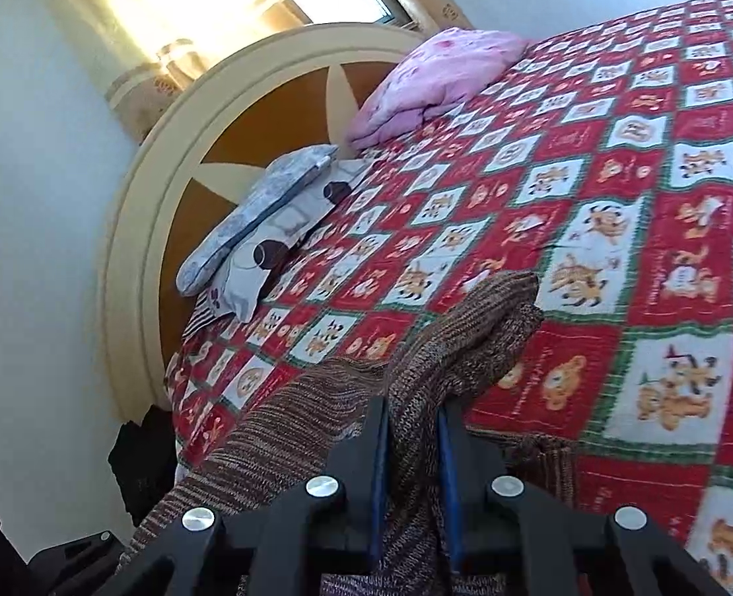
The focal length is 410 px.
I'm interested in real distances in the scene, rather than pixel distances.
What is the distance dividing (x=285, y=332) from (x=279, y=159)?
0.68 meters

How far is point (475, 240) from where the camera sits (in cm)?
42.9

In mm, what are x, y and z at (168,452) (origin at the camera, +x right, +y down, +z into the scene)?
(-479, 361, 834)

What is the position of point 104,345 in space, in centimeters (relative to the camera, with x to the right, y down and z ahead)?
(-72.2, 12.5, 93.4)

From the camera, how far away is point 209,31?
3.543 feet

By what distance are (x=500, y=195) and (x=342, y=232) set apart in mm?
372

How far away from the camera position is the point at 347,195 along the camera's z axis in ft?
3.19

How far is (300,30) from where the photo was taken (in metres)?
1.18

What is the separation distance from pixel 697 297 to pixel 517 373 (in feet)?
0.46

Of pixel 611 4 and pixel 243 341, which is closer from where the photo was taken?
pixel 243 341

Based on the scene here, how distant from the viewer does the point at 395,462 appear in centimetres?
9.9

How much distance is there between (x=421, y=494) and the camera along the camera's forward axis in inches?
3.73

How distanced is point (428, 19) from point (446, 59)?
23.67 inches

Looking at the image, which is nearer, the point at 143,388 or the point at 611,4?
the point at 143,388

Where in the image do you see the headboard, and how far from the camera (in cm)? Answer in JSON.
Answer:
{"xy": [193, 164], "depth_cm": 105.4}

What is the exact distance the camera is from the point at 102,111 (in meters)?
0.94

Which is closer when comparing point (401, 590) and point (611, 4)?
point (401, 590)

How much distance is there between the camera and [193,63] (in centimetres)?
105.4
